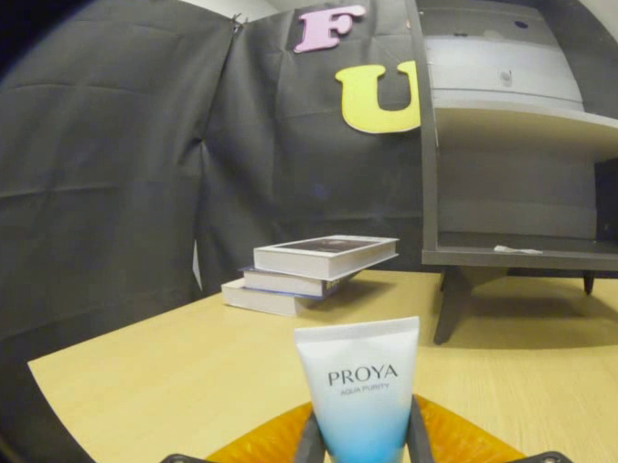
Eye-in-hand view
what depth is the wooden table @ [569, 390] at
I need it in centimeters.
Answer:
15.7 cm
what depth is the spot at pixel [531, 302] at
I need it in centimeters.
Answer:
41.4 cm
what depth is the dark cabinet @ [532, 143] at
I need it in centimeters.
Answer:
37.1 cm
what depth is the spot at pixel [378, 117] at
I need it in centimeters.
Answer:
80.6 cm
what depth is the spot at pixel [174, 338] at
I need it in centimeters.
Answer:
40.5 cm
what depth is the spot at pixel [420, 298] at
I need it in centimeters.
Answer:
53.7 cm
